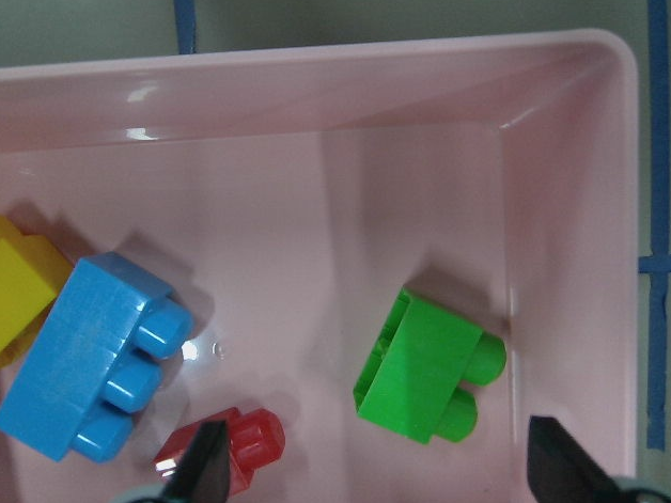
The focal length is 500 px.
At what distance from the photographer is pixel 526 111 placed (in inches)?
8.86

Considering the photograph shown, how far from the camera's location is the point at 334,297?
264 mm

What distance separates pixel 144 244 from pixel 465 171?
17.2 centimetres

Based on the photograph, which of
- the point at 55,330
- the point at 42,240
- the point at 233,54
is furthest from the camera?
the point at 42,240

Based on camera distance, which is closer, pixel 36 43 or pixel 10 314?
pixel 10 314

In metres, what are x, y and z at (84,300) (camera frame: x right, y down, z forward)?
(-0.116, 0.023, 0.231)

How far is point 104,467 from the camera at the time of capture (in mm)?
275

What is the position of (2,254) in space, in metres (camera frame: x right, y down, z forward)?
(-0.155, 0.001, 0.232)

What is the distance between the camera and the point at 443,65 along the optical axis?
165 millimetres

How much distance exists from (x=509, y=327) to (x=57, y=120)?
9.29 inches

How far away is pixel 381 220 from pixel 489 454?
14.2 centimetres

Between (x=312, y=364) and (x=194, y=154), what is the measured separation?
127 millimetres

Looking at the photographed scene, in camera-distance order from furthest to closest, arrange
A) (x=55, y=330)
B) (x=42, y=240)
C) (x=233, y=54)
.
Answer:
(x=42, y=240) > (x=55, y=330) > (x=233, y=54)

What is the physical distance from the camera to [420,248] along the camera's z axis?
0.26 meters

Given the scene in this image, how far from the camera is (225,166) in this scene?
10.16 inches

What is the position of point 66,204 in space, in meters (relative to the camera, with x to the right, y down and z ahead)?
(-0.141, -0.025, 0.261)

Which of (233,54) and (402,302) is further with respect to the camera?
(402,302)

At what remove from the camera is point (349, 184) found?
0.26 meters

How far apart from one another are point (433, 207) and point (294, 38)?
112 mm

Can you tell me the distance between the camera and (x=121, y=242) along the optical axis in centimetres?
26.3

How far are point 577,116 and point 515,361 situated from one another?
0.444ft

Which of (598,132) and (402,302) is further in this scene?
(402,302)

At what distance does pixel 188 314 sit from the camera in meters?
0.25
